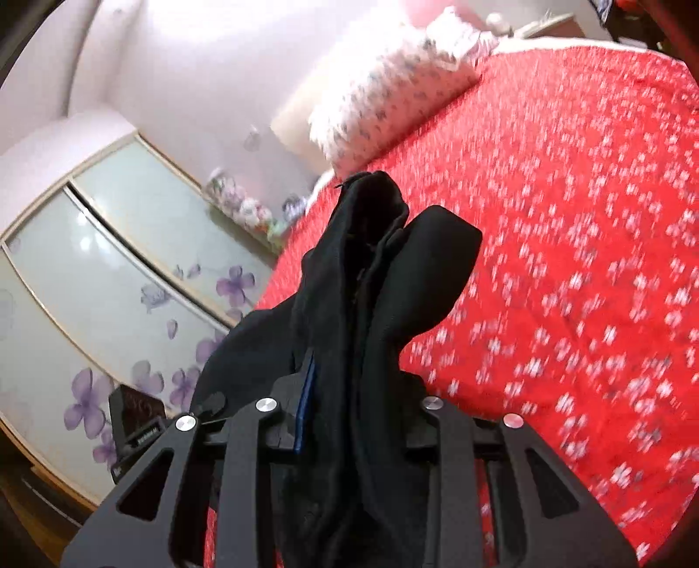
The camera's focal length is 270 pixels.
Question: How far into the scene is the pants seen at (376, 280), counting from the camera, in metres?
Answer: I'd estimate 0.111 m.

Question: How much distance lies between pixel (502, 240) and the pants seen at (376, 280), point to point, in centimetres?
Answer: About 19.4 cm.

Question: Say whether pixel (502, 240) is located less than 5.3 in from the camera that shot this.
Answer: No.

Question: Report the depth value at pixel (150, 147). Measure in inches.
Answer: Around 70.0 in.

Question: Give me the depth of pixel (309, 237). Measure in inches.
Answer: 37.0 in, roughly.

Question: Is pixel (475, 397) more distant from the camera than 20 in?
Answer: No.

